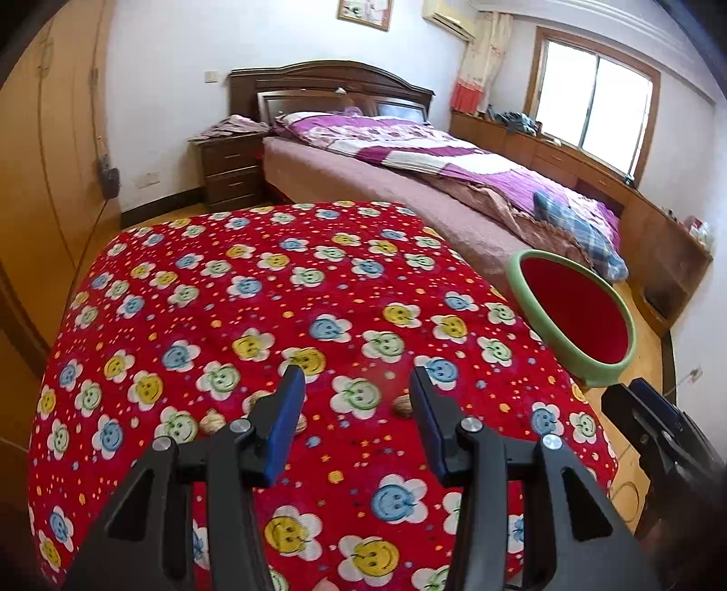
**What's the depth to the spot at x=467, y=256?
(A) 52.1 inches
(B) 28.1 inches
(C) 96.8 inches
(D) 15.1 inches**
(B) 28.1 inches

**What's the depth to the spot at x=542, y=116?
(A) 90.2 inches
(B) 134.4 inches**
(A) 90.2 inches

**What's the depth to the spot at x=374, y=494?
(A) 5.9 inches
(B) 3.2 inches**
(A) 5.9 inches

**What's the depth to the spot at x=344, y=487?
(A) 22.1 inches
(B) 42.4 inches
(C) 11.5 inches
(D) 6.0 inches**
(D) 6.0 inches

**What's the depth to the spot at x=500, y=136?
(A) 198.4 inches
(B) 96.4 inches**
(B) 96.4 inches

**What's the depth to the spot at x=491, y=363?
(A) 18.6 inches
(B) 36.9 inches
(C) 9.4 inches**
(C) 9.4 inches

